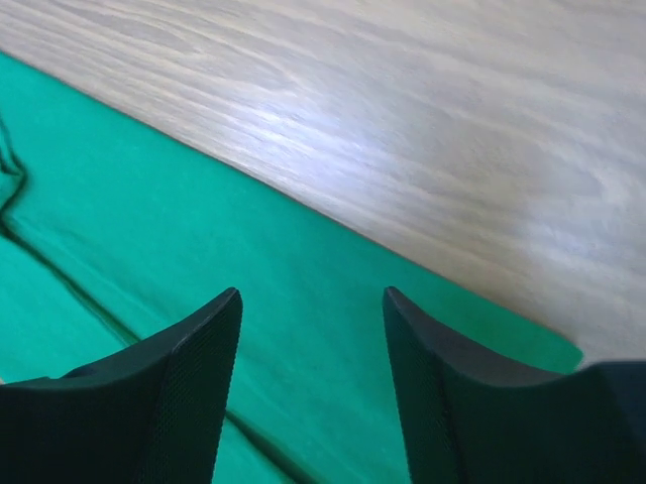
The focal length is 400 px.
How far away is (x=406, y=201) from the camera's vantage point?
192 mm

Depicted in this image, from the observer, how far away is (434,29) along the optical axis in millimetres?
179

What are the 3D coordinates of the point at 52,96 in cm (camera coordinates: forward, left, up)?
(27.3, 18.9, 10.3)

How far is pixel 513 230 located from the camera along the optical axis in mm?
175

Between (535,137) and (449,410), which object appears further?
(535,137)

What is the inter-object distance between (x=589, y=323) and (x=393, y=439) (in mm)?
109

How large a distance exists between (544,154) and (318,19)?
0.126 meters

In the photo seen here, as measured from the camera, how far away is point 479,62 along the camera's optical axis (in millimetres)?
173

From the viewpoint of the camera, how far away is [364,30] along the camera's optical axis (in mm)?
190

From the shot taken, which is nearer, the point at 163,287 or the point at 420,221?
the point at 420,221

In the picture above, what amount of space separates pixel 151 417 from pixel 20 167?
307 millimetres

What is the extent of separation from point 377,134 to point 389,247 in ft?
0.182

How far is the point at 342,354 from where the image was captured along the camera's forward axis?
0.210m

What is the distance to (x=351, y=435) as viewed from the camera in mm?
215

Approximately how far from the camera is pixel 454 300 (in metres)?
0.186

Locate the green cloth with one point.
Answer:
[152, 223]

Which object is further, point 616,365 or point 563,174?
point 563,174

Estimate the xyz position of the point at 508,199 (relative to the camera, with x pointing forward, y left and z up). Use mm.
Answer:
(175, -81, 20)
